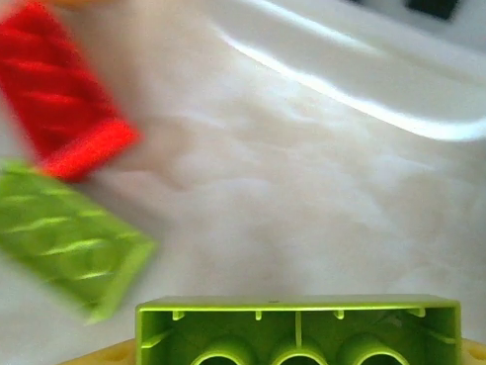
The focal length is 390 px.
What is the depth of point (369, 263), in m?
0.14
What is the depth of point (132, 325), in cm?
13.9
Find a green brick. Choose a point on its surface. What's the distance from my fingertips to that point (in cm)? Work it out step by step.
Where the fingertips would meet: at (290, 358), depth ≈ 9.3 cm
Green brick: at (88, 254), depth ≈ 13.3 cm
Forward = object depth - fingertip depth = 13.3 - 9.3 = 4.0 cm
Right of the fingertips ≈ -6.9 cm
Down from the fingertips ≈ -2.1 cm
Straight-line distance = √(forward² + right² + down²) = √(4.0² + (-6.9)² + (-2.1)²) = 8.2 cm
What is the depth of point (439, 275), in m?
0.14
